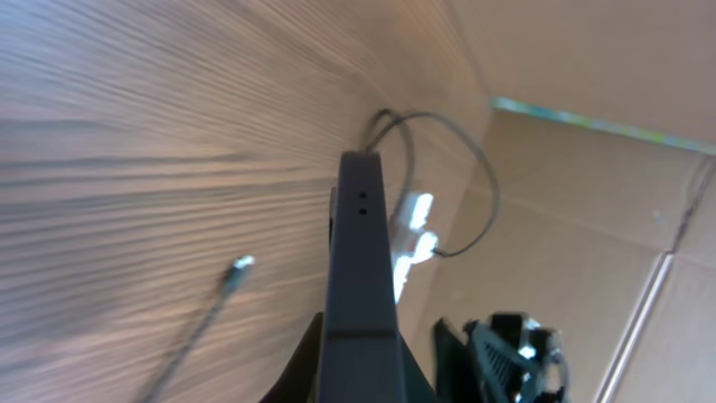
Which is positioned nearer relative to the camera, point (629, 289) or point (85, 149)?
point (85, 149)

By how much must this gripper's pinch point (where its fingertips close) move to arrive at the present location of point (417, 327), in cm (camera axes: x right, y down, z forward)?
(15.9, 30.4, 88.4)

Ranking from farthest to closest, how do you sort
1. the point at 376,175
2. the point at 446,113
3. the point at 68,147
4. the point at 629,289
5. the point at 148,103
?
the point at 629,289, the point at 446,113, the point at 148,103, the point at 68,147, the point at 376,175

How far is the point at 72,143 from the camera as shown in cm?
17.5

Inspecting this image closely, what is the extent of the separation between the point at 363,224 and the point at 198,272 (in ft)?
0.709

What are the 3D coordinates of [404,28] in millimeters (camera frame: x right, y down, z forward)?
(51, -195, 407)

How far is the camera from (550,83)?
25.65 inches

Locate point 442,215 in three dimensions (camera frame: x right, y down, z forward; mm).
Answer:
(187, 30, 816)

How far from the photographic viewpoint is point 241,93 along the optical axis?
0.817 feet

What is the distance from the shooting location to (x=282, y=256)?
0.351 meters

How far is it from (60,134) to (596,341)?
3.247ft

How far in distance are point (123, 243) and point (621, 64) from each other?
62.4 cm

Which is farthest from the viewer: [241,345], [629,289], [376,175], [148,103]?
[629,289]

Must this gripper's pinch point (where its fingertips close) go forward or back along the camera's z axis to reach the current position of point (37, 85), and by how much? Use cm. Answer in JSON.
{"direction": "forward", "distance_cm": 6.2}

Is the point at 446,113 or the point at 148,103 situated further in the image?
the point at 446,113

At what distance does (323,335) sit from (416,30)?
1.432ft

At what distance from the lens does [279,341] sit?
39.9 cm

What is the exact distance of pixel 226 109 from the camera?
0.243 meters

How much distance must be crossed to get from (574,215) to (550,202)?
0.190 ft

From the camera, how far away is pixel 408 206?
58.1 centimetres

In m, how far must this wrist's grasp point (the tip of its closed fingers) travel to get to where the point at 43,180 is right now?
0.171

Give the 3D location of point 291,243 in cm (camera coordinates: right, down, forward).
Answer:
(-6.6, 4.0, 35.6)

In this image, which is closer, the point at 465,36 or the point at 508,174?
the point at 465,36

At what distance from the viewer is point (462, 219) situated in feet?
3.128

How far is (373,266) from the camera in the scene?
3.29 inches

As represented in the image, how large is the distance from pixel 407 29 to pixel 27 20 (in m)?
0.349

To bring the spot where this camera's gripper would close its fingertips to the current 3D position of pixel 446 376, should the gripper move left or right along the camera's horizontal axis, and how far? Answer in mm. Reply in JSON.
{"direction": "right", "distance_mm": 74}
